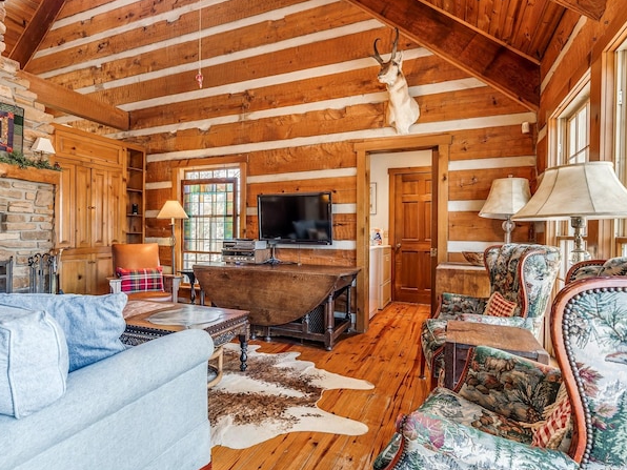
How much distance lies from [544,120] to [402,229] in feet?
9.61

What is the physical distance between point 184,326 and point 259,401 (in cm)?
69

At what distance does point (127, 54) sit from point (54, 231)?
278cm

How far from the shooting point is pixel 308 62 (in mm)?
4199

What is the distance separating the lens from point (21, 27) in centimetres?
541

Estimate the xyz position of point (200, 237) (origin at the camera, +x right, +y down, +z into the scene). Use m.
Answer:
(-1.52, 0.03, 5.01)

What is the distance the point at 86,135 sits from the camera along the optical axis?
182 inches

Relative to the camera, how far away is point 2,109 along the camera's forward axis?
368cm

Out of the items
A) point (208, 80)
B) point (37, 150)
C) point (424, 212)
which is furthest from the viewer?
point (424, 212)

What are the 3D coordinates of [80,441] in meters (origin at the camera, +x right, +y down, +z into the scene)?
(-0.68, 0.60, 1.08)

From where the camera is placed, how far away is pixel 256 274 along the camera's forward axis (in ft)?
12.0

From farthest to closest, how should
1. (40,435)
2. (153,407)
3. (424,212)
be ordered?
(424,212) > (153,407) > (40,435)

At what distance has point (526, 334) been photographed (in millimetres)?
1711

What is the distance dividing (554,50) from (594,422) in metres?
2.84

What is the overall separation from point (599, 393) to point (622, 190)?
1013 millimetres

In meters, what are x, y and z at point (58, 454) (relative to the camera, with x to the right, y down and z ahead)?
(-0.70, 0.61, 1.02)

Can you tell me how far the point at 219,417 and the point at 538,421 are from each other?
168cm

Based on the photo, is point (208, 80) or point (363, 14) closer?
point (363, 14)

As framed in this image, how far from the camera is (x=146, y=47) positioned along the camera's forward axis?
5173 millimetres

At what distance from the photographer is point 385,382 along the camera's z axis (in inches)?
109

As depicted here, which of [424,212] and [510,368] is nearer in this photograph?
[510,368]

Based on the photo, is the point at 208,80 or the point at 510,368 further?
the point at 208,80

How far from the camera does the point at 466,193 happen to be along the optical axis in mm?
3636
